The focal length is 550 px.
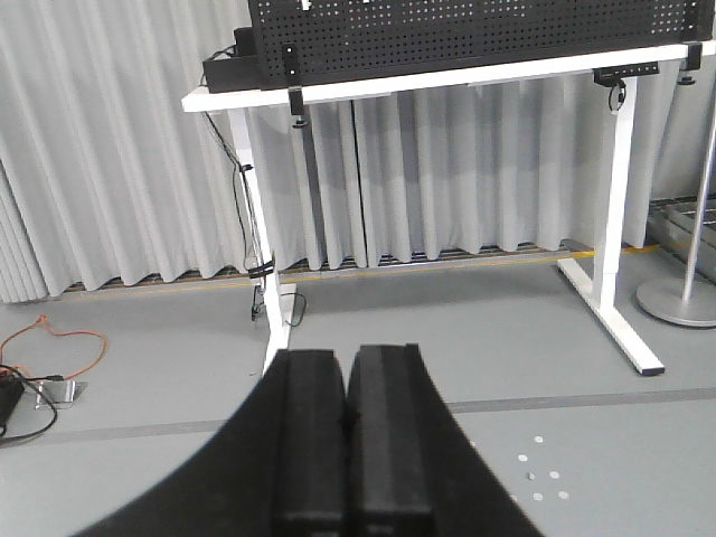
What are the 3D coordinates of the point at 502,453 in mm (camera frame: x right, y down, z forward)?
(362, 478, 1269)

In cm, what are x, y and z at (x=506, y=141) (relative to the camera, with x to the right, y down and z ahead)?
(58.0, -37.3, 198.3)

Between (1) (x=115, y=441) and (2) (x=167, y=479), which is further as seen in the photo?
(1) (x=115, y=441)

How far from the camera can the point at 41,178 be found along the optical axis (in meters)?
2.08

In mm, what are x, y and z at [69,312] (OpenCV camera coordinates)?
(-1050, 258, 2120)

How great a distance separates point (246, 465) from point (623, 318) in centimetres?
187.0

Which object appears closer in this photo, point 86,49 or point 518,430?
point 518,430

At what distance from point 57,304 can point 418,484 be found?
241.1 centimetres

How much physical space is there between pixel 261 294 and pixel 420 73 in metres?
0.88

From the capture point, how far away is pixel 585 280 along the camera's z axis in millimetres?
1920

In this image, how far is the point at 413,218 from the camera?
83.93 inches

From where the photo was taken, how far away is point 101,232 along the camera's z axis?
218.3cm

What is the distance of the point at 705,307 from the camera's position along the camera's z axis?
1.68m

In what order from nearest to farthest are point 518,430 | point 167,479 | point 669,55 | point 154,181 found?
1. point 167,479
2. point 669,55
3. point 518,430
4. point 154,181

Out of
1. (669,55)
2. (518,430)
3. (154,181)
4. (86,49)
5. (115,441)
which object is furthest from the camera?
(154,181)

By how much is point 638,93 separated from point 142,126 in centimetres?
173.6

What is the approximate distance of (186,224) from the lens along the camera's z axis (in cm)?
213.3

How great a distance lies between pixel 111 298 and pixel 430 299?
1.25 metres

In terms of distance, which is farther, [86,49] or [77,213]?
[77,213]

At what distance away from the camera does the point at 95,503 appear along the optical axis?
1260 mm

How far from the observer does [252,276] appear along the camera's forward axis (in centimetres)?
166.4

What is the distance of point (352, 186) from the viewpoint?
203.0 cm

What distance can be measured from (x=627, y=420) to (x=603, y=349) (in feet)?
0.96
